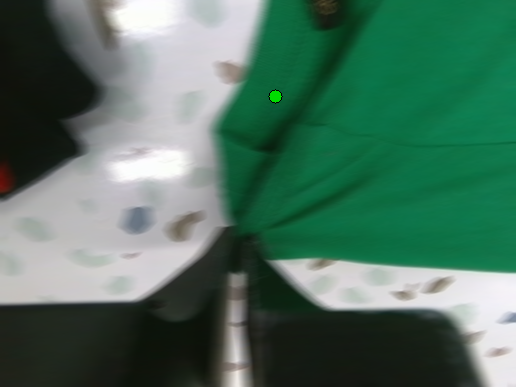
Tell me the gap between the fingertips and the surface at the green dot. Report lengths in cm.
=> Approximately 6.1 cm.
